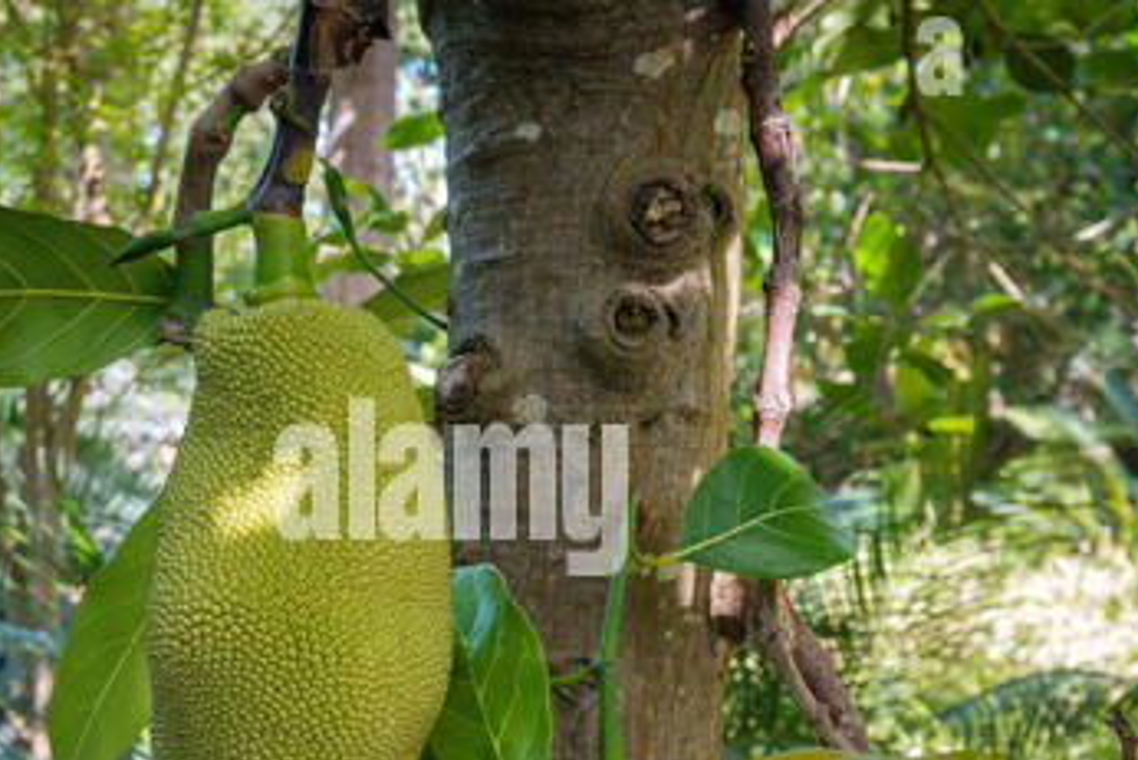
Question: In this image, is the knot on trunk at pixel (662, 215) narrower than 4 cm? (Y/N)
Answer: N

